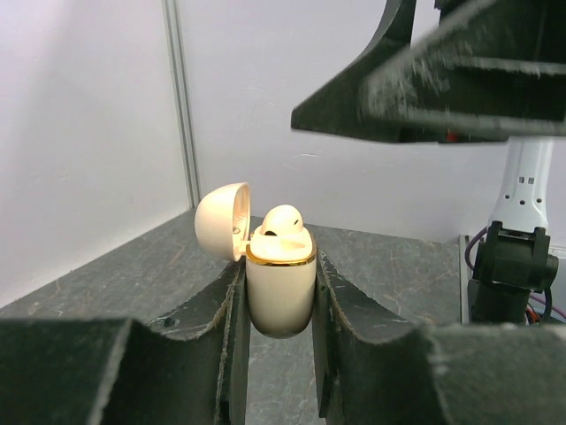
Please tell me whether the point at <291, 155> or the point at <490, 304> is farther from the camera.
the point at <291, 155>
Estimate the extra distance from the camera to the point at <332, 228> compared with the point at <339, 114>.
626 millimetres
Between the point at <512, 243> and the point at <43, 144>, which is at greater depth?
the point at <43, 144>
